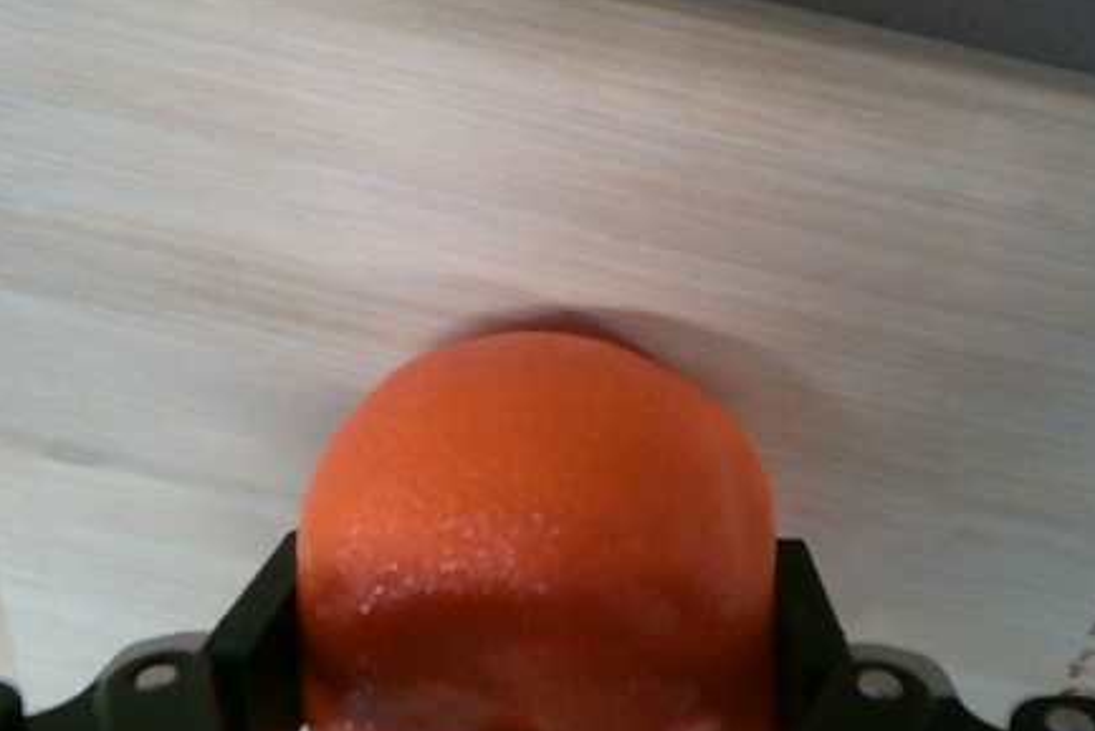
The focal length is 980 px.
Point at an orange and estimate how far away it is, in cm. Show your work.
Location: (534, 547)
Endpoints: (299, 584), (772, 584)
Apparent size = 772 − 299 = 473 px
Physical size ≈ 6.3 cm
Depth = focal length × physical size ÷ apparent size = 980 × 6.3 ÷ 473 = 13.1 cm
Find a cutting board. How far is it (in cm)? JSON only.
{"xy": [185, 155], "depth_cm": 15.5}
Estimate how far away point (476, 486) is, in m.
0.124
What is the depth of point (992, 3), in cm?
14.2
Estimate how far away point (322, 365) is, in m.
0.170
